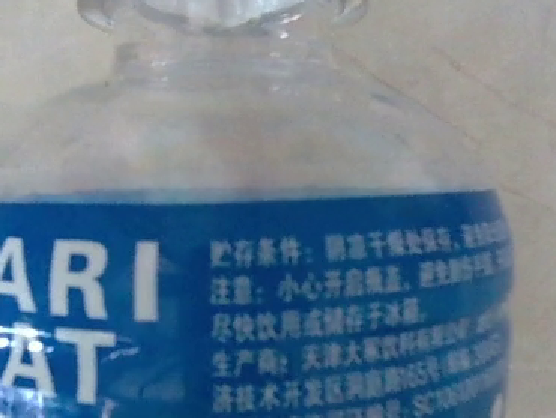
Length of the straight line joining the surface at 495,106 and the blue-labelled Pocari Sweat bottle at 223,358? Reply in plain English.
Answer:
Straight-line distance, the surface at 495,106 to the blue-labelled Pocari Sweat bottle at 223,358: 8.0 centimetres.
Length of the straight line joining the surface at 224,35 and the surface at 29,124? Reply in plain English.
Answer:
Straight-line distance, the surface at 224,35 to the surface at 29,124: 4.0 centimetres.
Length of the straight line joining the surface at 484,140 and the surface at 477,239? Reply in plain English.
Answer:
Straight-line distance, the surface at 484,140 to the surface at 477,239: 5.0 centimetres.
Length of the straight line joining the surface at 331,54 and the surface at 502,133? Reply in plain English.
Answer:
Straight-line distance, the surface at 331,54 to the surface at 502,133: 3.5 centimetres.
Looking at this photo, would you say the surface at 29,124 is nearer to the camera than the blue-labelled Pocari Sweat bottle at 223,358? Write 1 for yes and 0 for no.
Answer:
0
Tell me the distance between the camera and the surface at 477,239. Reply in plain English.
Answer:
The estimated depth of the surface at 477,239 from the camera is 6.5 centimetres.
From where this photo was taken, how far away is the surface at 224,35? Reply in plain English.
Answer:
The surface at 224,35 is at a depth of 7.5 centimetres.
